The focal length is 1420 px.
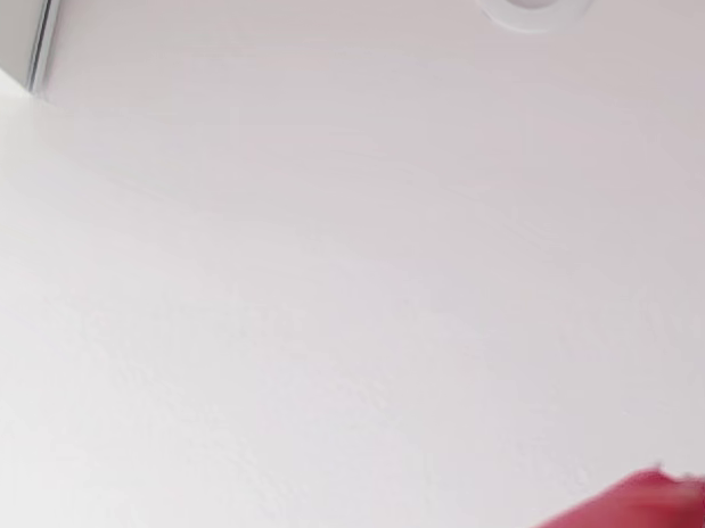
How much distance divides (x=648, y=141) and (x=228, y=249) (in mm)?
562

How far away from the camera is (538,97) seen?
176.9cm

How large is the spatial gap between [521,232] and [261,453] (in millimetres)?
440

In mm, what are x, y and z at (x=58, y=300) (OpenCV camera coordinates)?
(-411, 53, 1890)

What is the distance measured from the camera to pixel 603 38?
1760 millimetres

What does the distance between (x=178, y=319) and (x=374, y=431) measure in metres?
0.303

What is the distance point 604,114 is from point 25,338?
845 millimetres

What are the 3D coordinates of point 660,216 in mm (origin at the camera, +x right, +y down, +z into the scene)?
(380, -59, 1720)

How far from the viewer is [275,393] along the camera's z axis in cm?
180.6

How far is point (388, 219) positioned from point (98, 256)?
41.0 centimetres

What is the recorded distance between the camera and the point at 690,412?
1.681 m

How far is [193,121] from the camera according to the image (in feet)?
6.139

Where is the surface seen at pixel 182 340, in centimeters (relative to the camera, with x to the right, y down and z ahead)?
(-22.8, 10.2, 184.3)

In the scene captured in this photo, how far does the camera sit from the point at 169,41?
189.1 centimetres

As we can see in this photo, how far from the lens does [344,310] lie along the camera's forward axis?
179.8 centimetres

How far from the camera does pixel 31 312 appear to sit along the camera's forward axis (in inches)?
74.72

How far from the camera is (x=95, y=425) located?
185.7cm

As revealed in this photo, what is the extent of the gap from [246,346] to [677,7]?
70.7cm
